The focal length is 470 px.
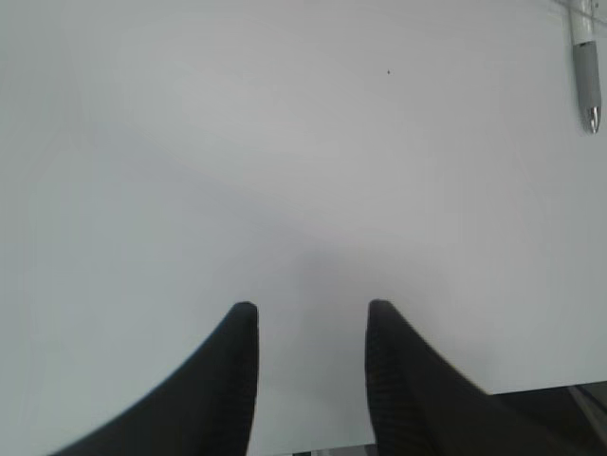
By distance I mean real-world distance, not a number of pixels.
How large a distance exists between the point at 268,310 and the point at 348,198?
3.46 inches

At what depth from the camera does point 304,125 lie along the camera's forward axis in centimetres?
29.0

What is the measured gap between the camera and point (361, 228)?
0.297 m

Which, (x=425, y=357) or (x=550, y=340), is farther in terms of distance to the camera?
(x=550, y=340)

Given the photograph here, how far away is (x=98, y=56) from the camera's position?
0.917 ft

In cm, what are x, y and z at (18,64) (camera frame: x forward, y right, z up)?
(27.7, -16.8, 8.7)

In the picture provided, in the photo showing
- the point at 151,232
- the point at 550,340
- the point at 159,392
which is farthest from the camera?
the point at 550,340

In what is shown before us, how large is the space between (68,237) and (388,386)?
0.829ft

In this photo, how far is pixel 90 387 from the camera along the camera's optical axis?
297 mm

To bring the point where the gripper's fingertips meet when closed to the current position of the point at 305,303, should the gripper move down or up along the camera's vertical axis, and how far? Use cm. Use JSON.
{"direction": "down", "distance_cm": 2.7}

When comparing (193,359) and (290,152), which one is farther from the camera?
(290,152)

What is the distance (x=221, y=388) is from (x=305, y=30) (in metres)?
0.249

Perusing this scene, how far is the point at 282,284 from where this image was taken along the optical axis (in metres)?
0.298

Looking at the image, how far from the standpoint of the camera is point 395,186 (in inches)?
11.67

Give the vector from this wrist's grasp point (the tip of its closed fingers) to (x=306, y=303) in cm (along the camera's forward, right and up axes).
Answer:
(17.9, 0.0, -2.7)

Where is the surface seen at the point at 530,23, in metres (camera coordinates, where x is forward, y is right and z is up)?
(0.293, 0.141, 0.117)

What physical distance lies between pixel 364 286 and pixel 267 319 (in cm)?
6.6

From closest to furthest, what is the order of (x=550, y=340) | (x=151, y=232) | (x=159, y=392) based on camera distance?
(x=159, y=392), (x=151, y=232), (x=550, y=340)

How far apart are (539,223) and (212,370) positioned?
27.7cm

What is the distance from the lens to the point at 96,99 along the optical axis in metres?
0.282

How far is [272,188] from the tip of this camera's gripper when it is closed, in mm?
179

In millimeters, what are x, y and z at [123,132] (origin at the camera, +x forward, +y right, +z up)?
(284, -109, 48)

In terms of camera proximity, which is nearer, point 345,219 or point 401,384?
point 401,384

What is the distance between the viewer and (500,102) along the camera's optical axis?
296 mm

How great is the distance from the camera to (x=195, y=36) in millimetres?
282

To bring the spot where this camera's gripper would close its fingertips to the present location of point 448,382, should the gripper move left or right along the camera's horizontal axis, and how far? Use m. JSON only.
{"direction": "right", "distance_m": 0.023}

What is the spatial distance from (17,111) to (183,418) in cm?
27.4
